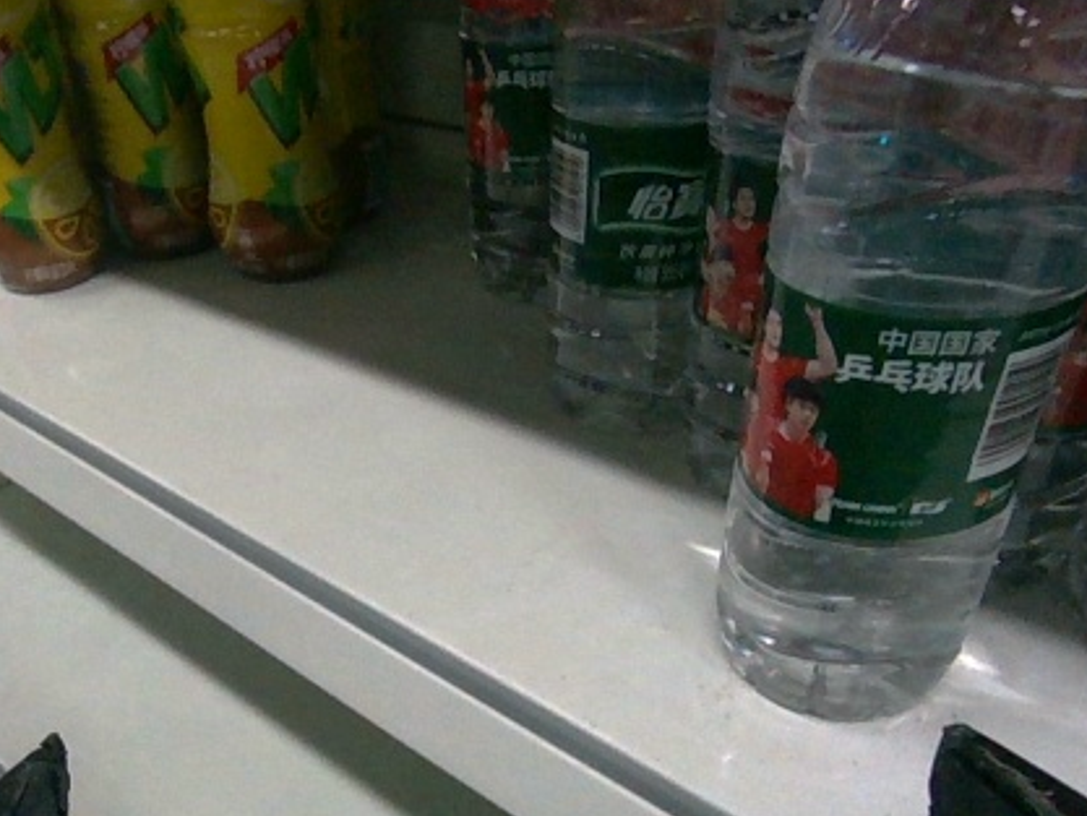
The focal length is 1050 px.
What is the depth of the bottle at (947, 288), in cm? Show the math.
Real span ~ 6.0 cm
Endpoints: (769, 238), (1073, 324)
Span in the image = sqrt((1073 - 769)**2 + (324 - 238)**2) = 316 px
Distance from the camera = focal length * real span / span in the image = 1050 * 6.0 / 316 = 19.9 cm
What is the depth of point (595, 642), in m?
0.307
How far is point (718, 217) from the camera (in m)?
0.299
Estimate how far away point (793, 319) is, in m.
0.221
